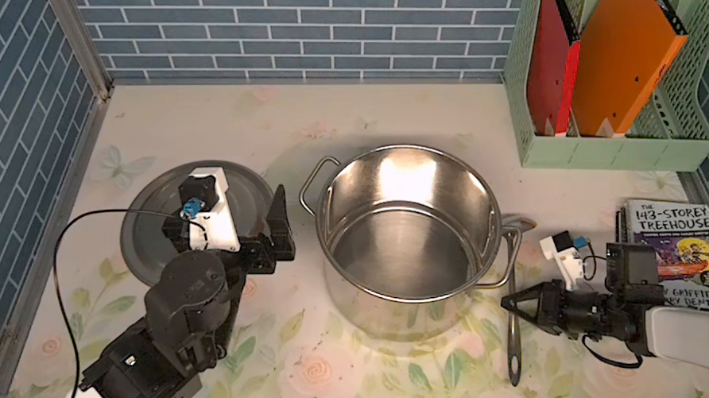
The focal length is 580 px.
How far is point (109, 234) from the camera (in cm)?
99.3
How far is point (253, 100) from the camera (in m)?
1.209
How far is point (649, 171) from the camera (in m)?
1.094
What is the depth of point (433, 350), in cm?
87.6
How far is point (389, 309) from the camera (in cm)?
85.3
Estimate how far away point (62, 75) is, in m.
1.123
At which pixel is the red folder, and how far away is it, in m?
(557, 32), 0.888 m
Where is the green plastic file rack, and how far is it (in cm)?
(672, 129), 115.2 cm
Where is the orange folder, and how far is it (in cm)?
(618, 46), 103.9 cm
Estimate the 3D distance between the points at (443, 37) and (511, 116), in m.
0.208
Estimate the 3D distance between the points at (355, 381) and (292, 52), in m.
0.653
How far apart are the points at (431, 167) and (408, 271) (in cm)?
30.5
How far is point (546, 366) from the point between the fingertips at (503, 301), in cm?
10.8
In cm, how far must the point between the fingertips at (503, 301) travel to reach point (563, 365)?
12.3
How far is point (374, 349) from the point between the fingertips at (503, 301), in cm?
20.9
